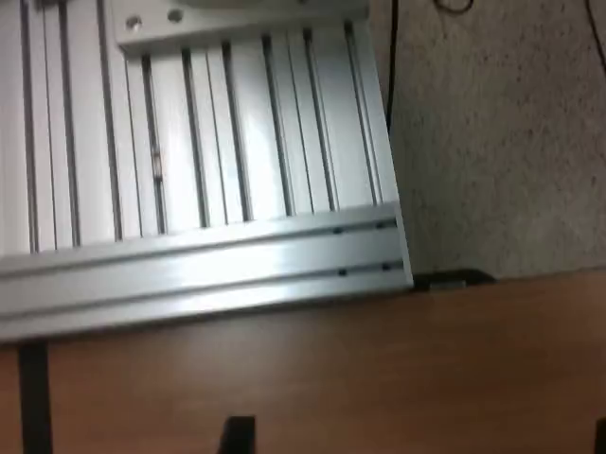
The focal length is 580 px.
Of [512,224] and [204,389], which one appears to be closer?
[204,389]

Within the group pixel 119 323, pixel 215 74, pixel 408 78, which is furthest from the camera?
pixel 408 78

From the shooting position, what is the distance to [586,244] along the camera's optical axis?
3.758 ft

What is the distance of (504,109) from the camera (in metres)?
1.211

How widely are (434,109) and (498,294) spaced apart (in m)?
0.855

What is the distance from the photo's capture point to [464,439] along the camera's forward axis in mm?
417

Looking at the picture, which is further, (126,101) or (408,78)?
(408,78)

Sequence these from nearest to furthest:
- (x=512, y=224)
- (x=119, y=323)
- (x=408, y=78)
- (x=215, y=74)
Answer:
(x=119, y=323)
(x=215, y=74)
(x=512, y=224)
(x=408, y=78)

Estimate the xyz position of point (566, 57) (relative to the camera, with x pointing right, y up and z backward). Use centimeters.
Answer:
(55.3, 35.9, -122.3)

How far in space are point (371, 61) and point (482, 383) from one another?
0.246m

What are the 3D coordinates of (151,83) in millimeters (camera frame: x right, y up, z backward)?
(-112, 107, -430)

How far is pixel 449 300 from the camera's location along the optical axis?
0.436m

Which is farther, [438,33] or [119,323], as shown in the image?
[438,33]

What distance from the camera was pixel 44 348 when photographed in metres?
0.452

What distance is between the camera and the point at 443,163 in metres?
1.199

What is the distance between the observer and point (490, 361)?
1.394ft

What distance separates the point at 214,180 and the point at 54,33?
17.2 centimetres

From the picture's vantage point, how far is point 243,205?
0.403 metres

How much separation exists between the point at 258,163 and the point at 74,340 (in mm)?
202

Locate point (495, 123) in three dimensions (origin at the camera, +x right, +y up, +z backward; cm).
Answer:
(40.1, 21.9, -120.6)

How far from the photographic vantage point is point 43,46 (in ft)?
1.443

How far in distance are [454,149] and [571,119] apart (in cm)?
24.2

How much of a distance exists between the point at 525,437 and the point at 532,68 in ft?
3.275
